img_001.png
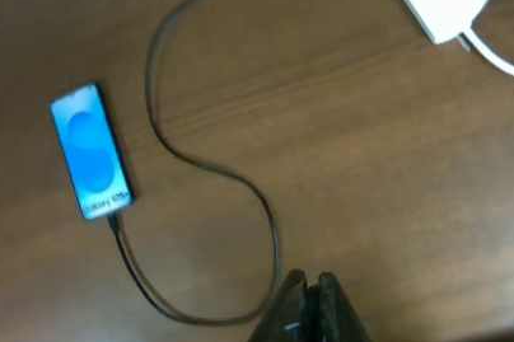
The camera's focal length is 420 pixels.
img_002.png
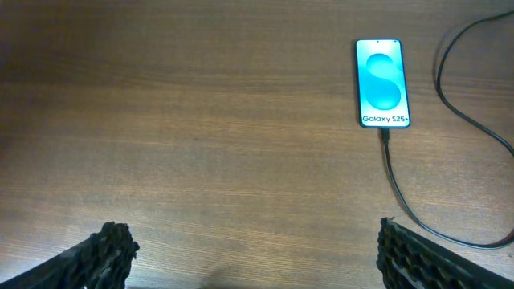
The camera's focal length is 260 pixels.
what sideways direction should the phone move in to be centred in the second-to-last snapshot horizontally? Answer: right
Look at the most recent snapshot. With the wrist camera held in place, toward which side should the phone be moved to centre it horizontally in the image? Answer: left
